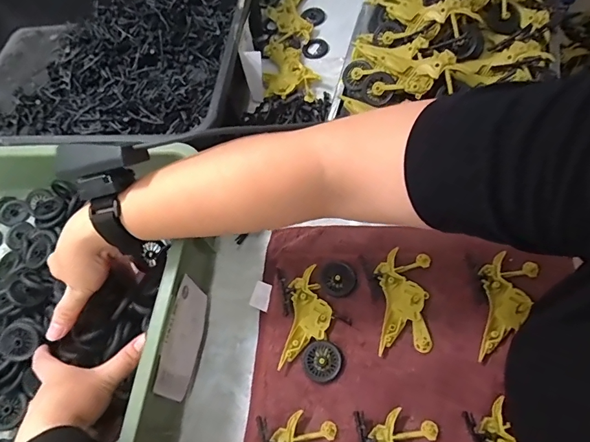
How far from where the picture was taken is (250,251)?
0.462 meters

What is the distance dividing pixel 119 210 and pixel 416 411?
0.310 meters

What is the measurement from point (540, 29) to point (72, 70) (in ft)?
2.125

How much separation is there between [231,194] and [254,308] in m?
0.172

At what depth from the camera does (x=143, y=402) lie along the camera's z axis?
318 millimetres

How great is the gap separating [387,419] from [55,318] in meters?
0.318

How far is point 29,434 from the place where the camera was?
266mm

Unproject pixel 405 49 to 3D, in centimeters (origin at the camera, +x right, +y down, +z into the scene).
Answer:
(12.9, -20.1, 46.9)

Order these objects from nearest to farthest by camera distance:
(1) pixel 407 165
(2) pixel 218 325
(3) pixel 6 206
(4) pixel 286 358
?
(1) pixel 407 165
(4) pixel 286 358
(2) pixel 218 325
(3) pixel 6 206

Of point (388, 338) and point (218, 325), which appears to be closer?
point (388, 338)

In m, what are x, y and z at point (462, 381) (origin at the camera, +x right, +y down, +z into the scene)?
(0.152, 0.146, 0.363)

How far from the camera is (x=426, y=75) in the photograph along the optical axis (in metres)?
0.442

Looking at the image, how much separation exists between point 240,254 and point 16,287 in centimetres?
24.3

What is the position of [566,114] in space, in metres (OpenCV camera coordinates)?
(0.135, -0.053, 0.199)

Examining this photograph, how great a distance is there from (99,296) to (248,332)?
155 mm

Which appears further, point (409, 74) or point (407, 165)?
point (409, 74)

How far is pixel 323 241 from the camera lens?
17.46 inches

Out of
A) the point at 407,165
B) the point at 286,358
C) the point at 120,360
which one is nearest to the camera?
the point at 407,165

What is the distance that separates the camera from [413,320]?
38.9cm

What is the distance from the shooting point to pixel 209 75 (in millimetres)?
596

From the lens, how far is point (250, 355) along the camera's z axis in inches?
16.26

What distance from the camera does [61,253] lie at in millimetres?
350
